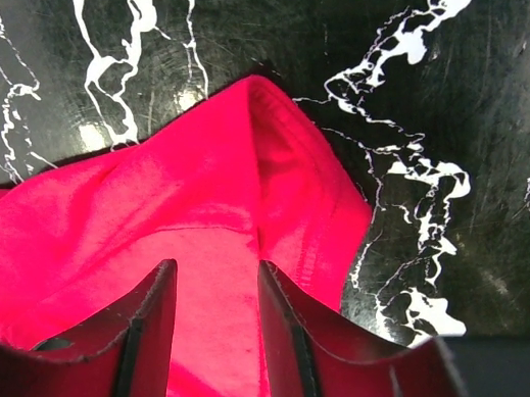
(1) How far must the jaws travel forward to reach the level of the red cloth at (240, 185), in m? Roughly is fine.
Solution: 0.04 m along the approach axis.
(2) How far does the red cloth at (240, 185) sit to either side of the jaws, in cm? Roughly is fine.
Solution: 1 cm right or so.
